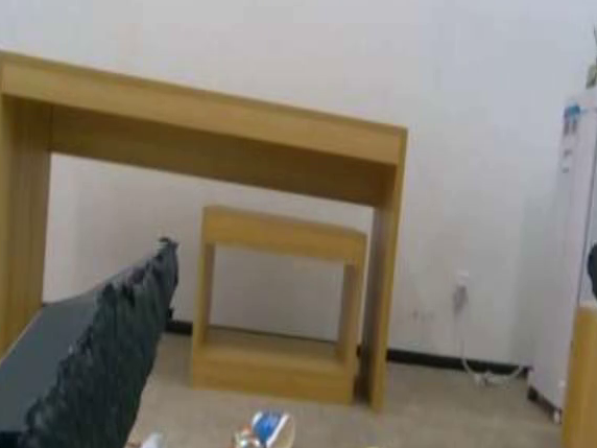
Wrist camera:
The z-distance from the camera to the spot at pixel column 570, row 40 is 2.36 m.
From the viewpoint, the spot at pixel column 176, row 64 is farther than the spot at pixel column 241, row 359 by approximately 0.55 m.
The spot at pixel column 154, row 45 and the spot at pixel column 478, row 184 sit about 1.54 m from each other.
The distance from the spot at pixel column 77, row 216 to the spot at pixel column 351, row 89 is 1.28 m.
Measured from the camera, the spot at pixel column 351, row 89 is 2.32 m away.
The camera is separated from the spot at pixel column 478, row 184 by 2.35 m.
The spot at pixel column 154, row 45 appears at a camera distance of 2.29 m.
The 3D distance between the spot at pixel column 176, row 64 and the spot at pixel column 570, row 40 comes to 1.85 m.
